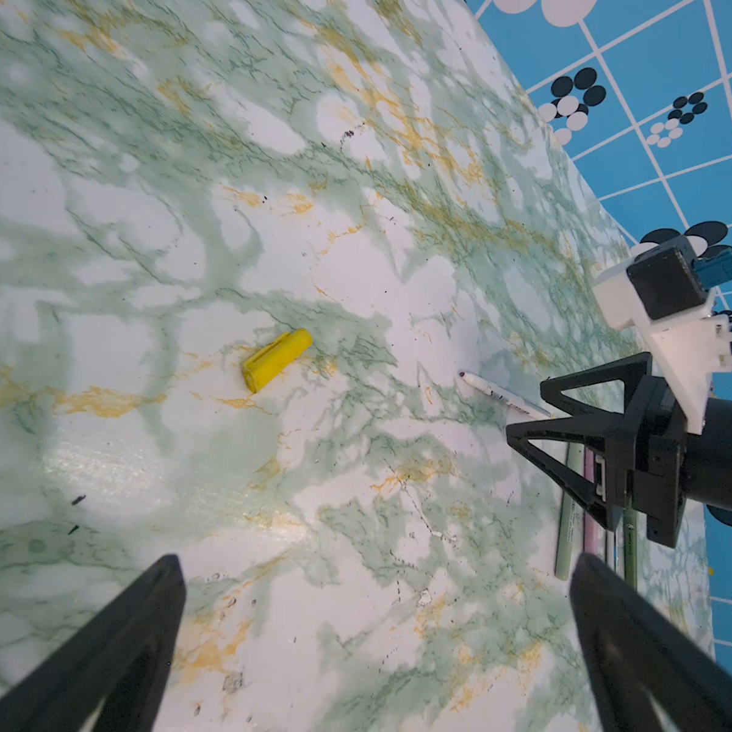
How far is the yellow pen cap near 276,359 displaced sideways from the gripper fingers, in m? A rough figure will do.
That's 0.05 m left.
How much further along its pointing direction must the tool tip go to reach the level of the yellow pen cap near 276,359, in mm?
Looks like 120 mm.
